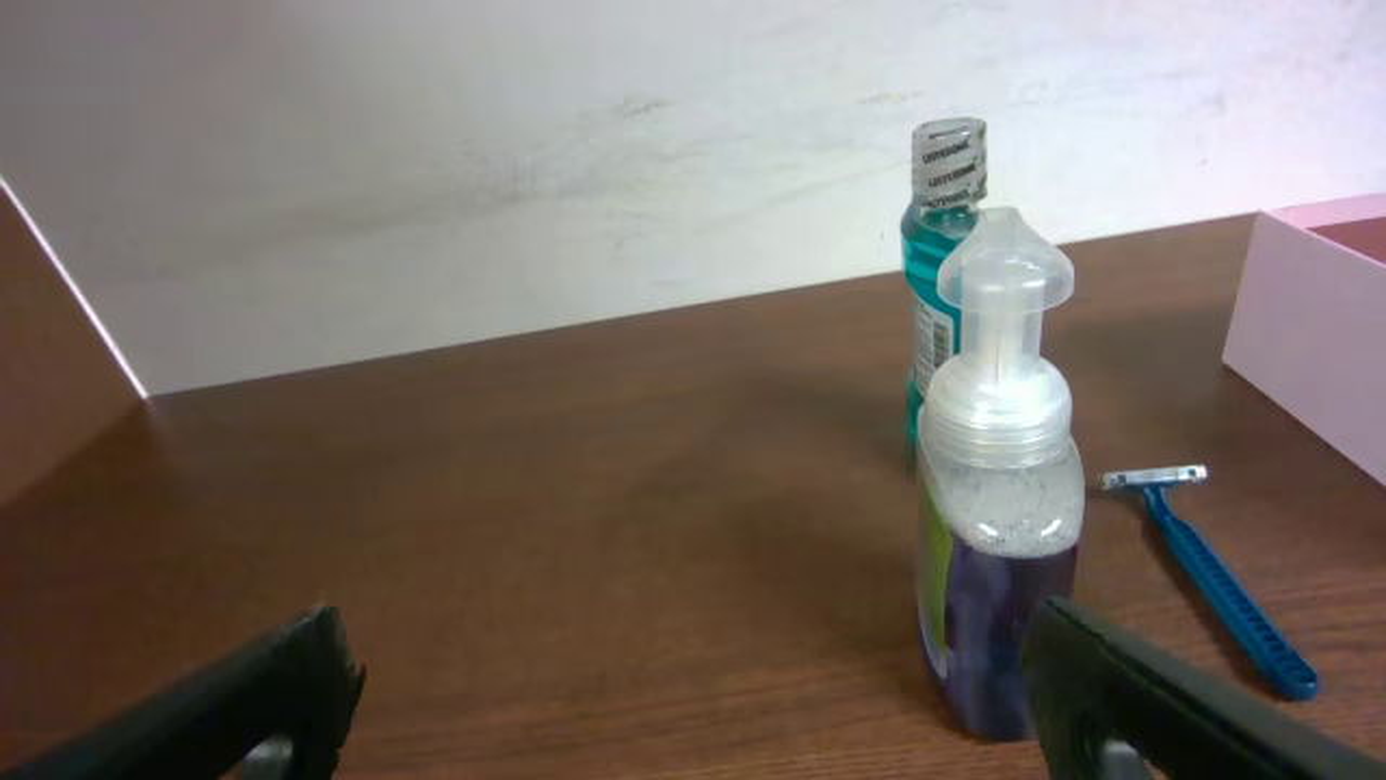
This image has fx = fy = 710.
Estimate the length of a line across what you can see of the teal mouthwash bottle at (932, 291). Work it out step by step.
True size ≈ 17.3 cm
Edges: (913, 443), (955, 120)
Size in pixels = √((955 − 913)² + (443 − 120)²) = 326 px
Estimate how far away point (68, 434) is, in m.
0.59
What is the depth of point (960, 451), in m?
0.21
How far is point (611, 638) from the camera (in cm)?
31.1
